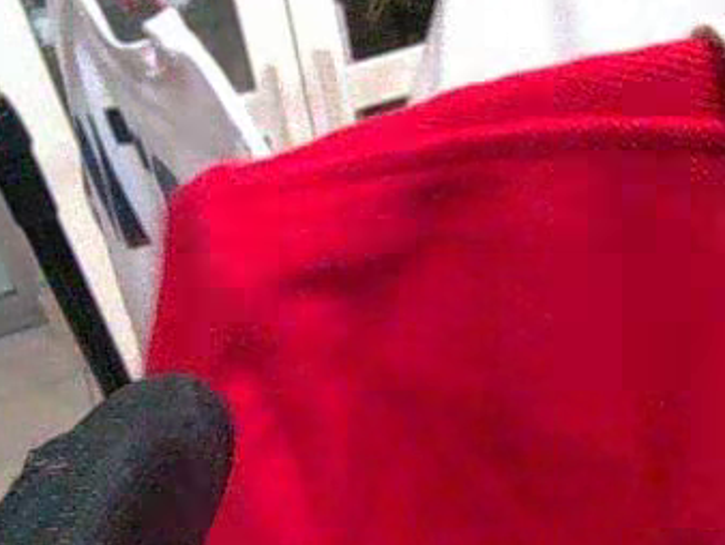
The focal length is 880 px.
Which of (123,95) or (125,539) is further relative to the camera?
(123,95)

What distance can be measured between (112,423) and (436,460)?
94 mm

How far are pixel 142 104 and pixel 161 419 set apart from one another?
0.497 meters

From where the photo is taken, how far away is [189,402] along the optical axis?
93 mm

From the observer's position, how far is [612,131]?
12.9cm

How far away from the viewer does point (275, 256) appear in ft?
0.535

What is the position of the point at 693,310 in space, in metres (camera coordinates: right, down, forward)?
(0.050, 0.006, 0.128)

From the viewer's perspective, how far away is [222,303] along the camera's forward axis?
0.547 feet

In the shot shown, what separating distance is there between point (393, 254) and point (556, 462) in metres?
0.047

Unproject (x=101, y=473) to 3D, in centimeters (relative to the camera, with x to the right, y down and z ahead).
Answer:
(-2.2, 1.7, 7.3)

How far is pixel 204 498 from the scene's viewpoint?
9.1 centimetres

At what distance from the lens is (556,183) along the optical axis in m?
0.137

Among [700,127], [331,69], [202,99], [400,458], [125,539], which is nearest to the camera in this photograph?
[125,539]

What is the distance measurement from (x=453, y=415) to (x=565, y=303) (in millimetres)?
34

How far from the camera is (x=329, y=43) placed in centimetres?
120.3

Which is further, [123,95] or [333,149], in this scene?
[123,95]

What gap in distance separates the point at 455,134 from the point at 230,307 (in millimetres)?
55

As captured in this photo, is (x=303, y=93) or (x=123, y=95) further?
(x=303, y=93)

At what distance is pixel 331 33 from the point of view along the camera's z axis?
1.196m

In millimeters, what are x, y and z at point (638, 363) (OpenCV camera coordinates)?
(45, 15, 137)

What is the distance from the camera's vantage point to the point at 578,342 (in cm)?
14.3

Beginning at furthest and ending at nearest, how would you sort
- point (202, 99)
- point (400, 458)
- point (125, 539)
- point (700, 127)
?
point (202, 99) → point (400, 458) → point (700, 127) → point (125, 539)

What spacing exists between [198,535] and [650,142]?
84 mm
